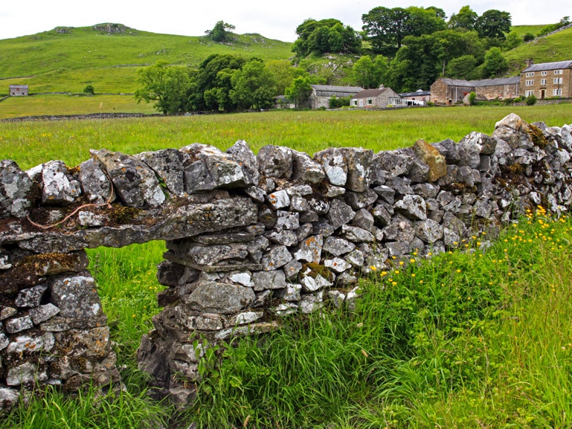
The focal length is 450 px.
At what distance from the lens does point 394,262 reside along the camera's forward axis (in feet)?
16.0

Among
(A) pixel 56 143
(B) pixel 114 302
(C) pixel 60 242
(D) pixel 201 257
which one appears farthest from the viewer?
(A) pixel 56 143

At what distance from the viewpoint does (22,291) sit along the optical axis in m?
3.12

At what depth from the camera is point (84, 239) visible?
3299mm

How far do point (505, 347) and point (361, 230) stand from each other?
167 cm

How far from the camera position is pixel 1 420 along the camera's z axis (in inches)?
123

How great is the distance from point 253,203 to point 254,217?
0.48 ft

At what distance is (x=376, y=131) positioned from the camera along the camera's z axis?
43.9 feet

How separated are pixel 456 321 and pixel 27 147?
9798 mm

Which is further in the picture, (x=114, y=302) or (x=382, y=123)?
(x=382, y=123)

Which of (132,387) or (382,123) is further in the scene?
(382,123)

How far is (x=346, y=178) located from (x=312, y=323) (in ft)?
5.07

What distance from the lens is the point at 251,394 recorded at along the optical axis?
3796 millimetres

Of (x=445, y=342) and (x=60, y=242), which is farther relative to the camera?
(x=445, y=342)

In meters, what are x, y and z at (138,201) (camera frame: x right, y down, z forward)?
(-1.19, -0.11, 3.56)

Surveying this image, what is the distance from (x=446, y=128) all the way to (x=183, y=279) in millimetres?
11661

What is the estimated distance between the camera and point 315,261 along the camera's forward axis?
4448 mm

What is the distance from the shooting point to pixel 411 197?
17.0 feet

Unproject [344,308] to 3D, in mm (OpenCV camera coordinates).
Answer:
(587, 940, 4514)

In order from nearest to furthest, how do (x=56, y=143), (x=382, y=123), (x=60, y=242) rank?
(x=60, y=242), (x=56, y=143), (x=382, y=123)

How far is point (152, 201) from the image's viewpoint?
3625mm

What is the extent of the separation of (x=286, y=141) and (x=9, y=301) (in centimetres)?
819

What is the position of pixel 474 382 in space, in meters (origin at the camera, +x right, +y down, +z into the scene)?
(1.46, 1.30, 3.51)
